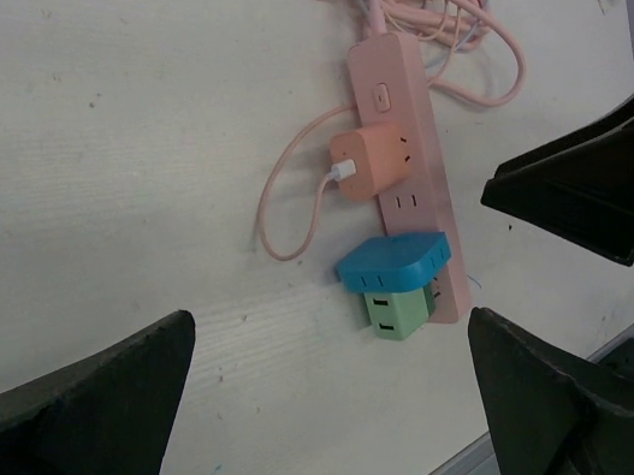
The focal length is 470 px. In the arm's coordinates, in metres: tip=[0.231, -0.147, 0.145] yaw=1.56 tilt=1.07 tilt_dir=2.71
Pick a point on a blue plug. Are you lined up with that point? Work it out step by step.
Blue plug: pixel (392, 262)
Spot straight below the gripper: (187, 296)
Error right in the picture ≈ 0.110 m
Error up in the picture ≈ 0.020 m
Picture right, in the arm's axes = (cos(yaw), sin(yaw)) = (cos(1.56), sin(1.56)) = (0.011, 1.000)
Picture up, in the arm's axes = (-sin(yaw), cos(yaw)) = (-1.000, 0.011)
Move = error right × picture right + error up × picture up = 0.110 × (0.011, 1.000) + 0.020 × (-1.000, 0.011) = (-0.019, 0.110) m
Goal = tip + move = (0.231, -0.147) + (-0.019, 0.110) = (0.212, -0.037) m
Length of the move = √((-0.019)² + 0.110²) = 0.112 m
Lined up (within 0.02 m)? 0.112 ≥ 0.02, so no
